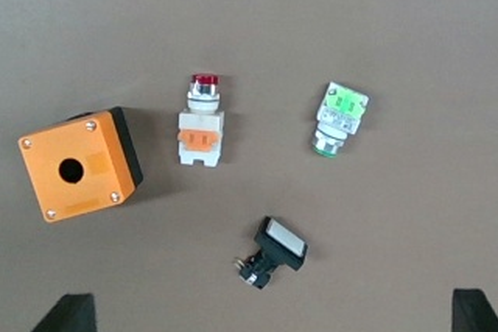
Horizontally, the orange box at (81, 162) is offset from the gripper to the left.
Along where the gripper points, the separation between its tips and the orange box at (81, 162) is 33.9 cm.
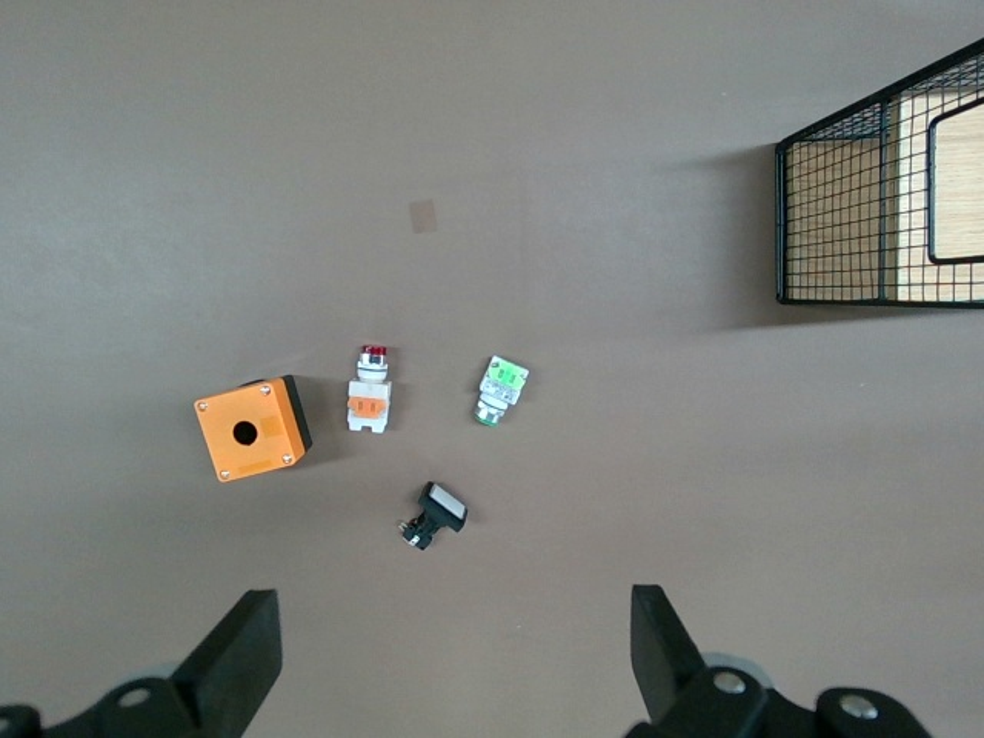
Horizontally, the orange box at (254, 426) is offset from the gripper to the left.
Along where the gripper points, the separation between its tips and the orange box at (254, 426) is 36.1 cm.
